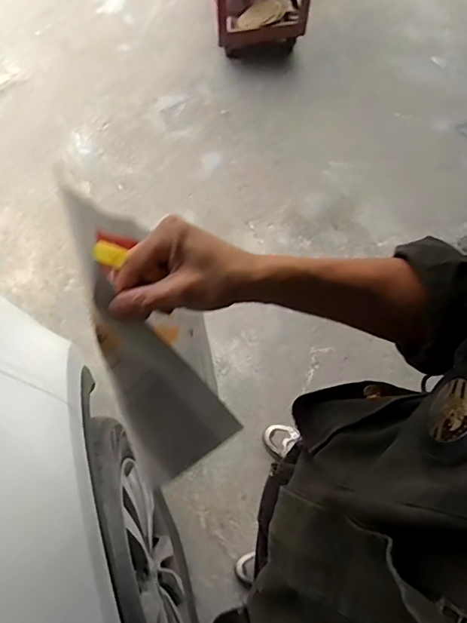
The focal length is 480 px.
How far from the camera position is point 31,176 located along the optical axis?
1644 mm

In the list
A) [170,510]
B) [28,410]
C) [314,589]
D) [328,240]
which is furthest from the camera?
[328,240]

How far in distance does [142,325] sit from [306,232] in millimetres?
1362

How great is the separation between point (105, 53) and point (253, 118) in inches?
28.40

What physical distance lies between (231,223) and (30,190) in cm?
69.5

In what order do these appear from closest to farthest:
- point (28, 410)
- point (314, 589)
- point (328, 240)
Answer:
point (314, 589)
point (28, 410)
point (328, 240)

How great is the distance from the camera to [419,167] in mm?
1714

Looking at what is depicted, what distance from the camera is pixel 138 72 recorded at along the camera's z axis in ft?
6.041

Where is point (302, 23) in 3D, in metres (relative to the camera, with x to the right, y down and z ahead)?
(0.251, -1.046, 1.756)

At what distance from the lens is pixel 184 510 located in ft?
4.604

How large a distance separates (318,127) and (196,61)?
0.521 m

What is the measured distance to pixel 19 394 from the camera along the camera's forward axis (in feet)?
2.214

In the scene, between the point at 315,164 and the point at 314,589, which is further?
the point at 315,164

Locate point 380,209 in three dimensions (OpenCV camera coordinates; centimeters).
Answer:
(52.2, -36.4, 171.9)

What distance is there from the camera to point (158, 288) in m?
0.370

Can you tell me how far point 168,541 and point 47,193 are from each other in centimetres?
117.8

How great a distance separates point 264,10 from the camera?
1809 mm

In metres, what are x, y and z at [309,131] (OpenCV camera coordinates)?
(0.274, -0.645, 1.731)

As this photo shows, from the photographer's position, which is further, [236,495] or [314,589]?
[236,495]

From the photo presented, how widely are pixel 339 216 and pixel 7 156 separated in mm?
1198

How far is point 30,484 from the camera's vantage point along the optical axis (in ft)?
1.935

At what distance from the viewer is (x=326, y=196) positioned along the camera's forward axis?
1737mm

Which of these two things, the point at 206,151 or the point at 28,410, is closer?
the point at 28,410
